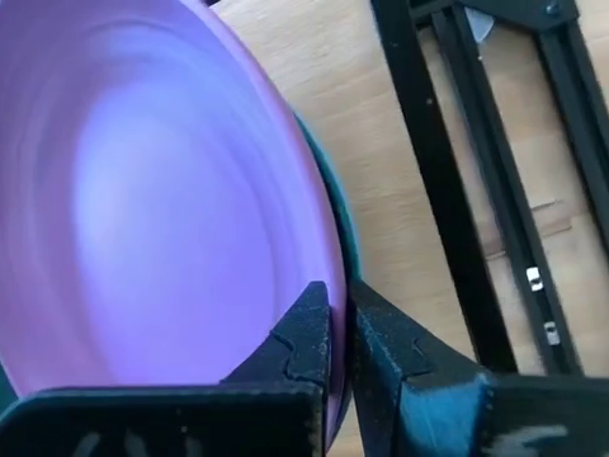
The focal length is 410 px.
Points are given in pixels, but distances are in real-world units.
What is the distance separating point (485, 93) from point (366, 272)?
0.18m

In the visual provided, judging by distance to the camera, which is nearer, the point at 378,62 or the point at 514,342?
the point at 378,62

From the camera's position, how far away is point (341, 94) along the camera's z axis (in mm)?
168

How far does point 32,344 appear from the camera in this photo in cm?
17.4

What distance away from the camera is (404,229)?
0.16m

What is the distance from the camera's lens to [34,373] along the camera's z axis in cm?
17.1

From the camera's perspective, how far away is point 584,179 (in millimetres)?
266

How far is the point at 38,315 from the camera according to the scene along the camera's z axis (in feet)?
0.58

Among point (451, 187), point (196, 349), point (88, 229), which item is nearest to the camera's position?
point (451, 187)

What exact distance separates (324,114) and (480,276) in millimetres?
89

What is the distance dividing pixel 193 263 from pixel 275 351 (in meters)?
0.09

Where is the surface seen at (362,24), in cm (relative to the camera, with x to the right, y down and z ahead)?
(2.3, -8.1, 16.4)

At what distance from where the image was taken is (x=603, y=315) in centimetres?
27.1

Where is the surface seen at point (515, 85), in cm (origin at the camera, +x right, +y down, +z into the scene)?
(14.2, -9.6, 27.7)

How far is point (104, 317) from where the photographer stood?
173 millimetres

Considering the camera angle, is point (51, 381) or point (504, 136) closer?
point (51, 381)

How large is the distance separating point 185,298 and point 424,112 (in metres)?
0.11

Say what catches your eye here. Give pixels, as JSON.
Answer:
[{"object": "dark teal plate", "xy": [344, 241]}]
